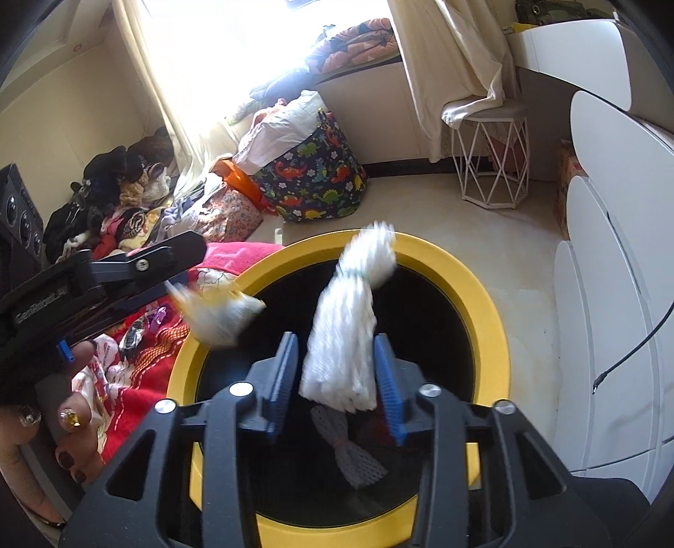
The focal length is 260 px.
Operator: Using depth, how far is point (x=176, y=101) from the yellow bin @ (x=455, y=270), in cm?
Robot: It comes to 218.5 cm.
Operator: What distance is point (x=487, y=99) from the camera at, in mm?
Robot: The depth is 663 mm.
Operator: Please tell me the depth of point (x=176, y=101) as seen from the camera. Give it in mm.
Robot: Maybe 1335 mm.
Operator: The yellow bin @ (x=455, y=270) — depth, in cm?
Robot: That's 17.9 cm.
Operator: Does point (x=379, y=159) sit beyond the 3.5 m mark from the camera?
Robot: No
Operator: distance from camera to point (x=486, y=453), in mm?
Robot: Maybe 60 mm.
